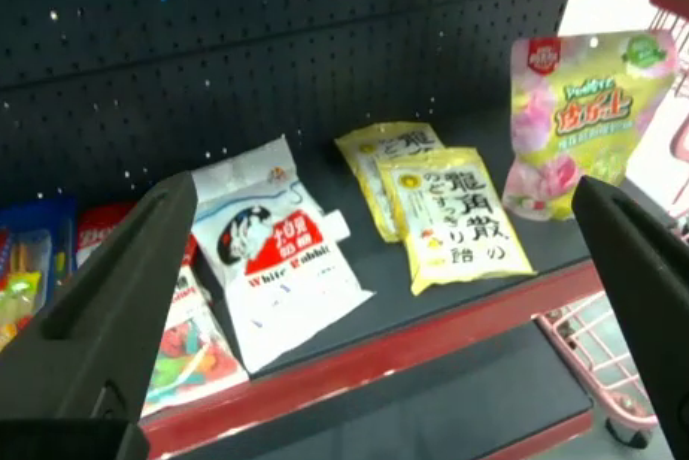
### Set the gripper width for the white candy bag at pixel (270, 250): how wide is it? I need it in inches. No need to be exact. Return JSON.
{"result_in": 5}

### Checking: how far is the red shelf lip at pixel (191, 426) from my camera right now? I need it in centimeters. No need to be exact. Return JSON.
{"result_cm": 43}

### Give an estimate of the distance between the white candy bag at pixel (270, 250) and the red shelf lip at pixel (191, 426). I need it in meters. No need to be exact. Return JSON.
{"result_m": 0.17}

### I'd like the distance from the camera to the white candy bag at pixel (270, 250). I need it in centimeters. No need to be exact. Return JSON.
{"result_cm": 49}

